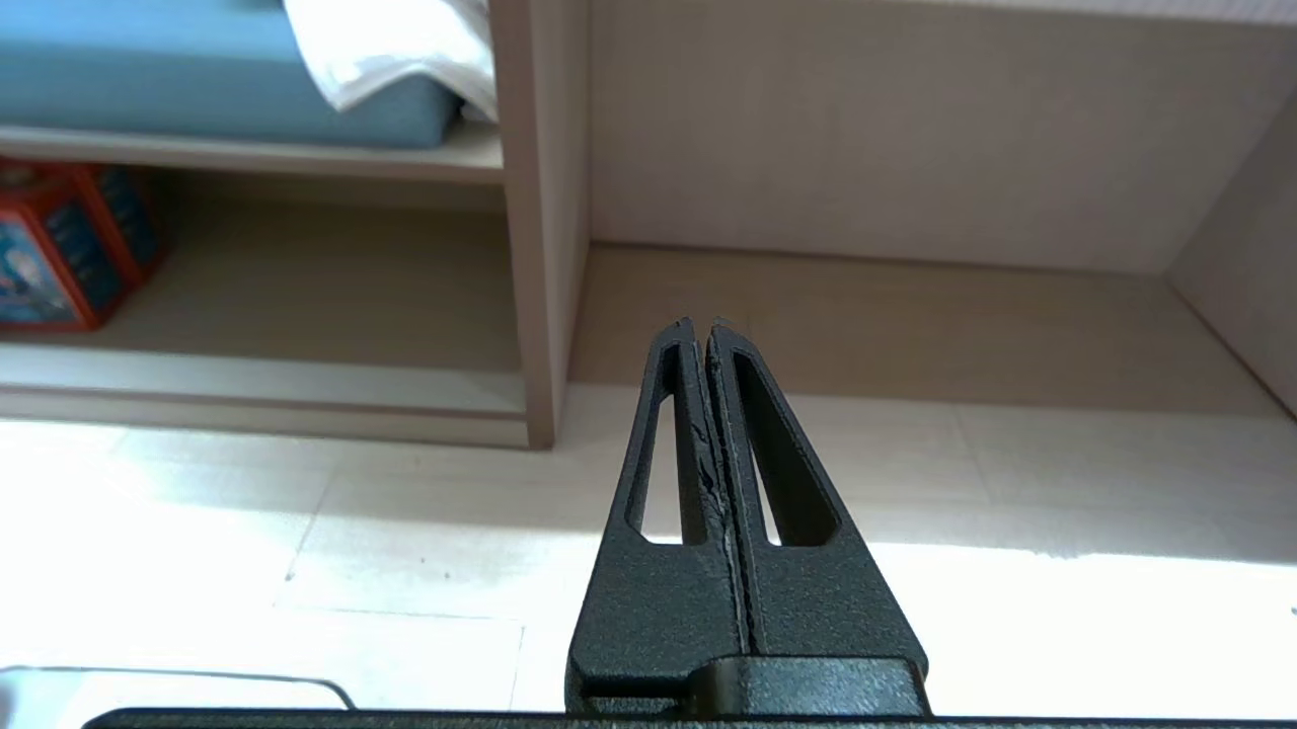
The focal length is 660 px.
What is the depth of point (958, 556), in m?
0.827
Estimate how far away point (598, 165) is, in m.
1.180
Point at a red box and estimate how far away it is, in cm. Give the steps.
Position in the image: (61, 279)
Opposite edges: (63, 173), (63, 329)
Size in the image = 329 - 173 = 156 px
Physical size ≈ 21.3 cm
Depth = focal length × physical size / size in the image = 660 × 21.3 / 156 = 90.1 cm
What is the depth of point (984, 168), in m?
1.152
